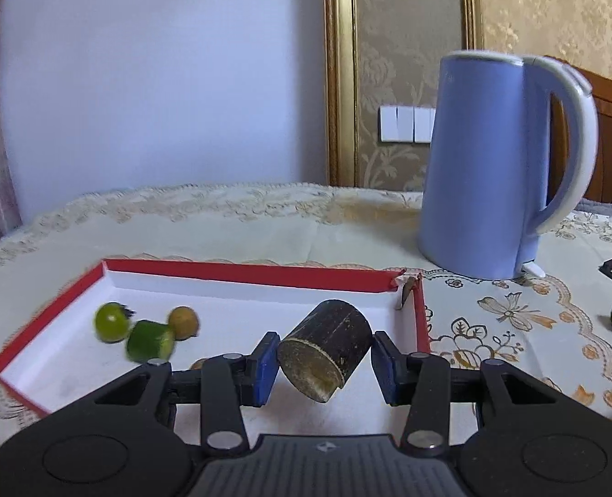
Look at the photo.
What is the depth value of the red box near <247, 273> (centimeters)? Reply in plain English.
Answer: Along the camera's viewing axis, the red box near <247, 273> is 30.0 centimeters out.
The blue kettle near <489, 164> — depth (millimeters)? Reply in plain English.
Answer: The blue kettle near <489, 164> lies at roughly 281 millimeters from the camera.
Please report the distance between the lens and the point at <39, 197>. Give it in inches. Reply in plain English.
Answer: From where the picture was taken, the point at <39, 197> is about 39.1 inches away.
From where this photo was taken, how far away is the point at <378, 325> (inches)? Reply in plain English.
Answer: The camera sees the point at <378, 325> at a depth of 10.4 inches.
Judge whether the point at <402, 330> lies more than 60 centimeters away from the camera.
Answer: No
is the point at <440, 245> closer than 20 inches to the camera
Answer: Yes
